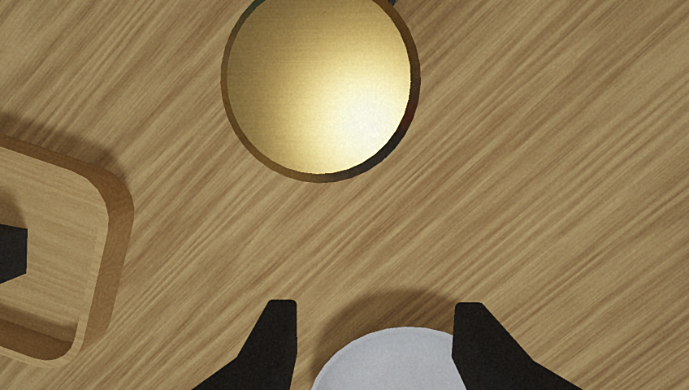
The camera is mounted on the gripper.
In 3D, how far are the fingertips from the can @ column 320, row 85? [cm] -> Close to 8.5 cm.
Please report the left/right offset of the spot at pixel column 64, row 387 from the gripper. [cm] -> 22.1 cm left, approximately.
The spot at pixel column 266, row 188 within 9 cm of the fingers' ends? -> No
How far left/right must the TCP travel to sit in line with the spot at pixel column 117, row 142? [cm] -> Best guess: 16.1 cm left.
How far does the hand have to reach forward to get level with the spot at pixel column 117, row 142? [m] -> Estimated 0.159 m.
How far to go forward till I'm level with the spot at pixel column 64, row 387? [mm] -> About 159 mm, forward only.
